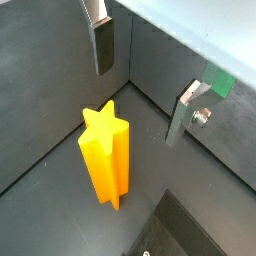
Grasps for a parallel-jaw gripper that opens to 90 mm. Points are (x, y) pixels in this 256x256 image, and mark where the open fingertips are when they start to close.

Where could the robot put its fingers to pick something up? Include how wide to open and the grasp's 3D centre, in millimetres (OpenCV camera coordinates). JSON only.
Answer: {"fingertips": [[75, 152], [136, 136]], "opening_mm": 75, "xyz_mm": [-22, 14, 188]}

